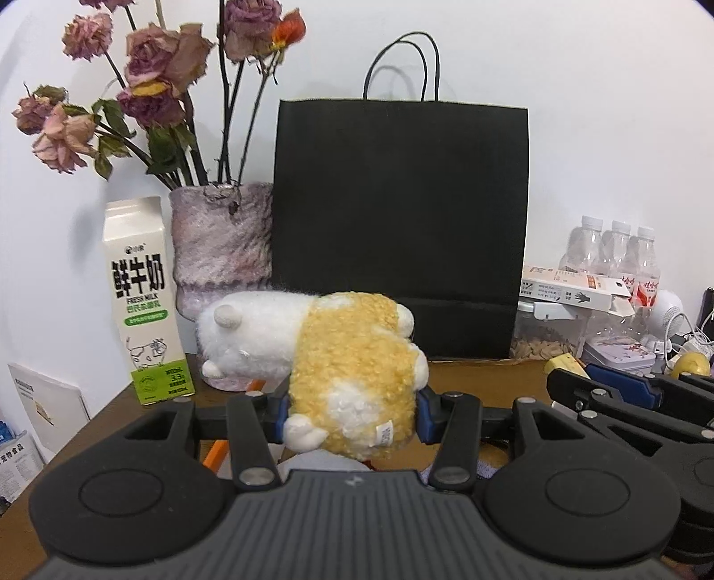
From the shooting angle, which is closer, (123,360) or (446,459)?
(446,459)

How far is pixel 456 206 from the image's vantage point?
298 millimetres

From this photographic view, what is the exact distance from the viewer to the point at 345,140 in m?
0.295

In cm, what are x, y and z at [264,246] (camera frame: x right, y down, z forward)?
(-9.7, -5.5, 34.8)

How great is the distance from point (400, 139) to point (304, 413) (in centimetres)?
26.8

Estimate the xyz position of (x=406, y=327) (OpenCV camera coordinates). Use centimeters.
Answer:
(2.6, 1.5, 16.9)

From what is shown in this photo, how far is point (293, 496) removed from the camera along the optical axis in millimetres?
54

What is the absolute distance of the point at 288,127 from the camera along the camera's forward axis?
0.294 meters

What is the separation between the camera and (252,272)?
0.337 metres

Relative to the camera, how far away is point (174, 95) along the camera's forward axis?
0.699 feet

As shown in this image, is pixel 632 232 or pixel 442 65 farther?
pixel 632 232

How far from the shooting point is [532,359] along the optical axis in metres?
0.312

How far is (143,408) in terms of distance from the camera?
1.057ft

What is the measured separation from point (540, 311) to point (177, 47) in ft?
1.411

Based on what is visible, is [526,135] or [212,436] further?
[526,135]

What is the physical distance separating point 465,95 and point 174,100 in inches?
13.66

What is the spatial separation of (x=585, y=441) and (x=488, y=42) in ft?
1.613

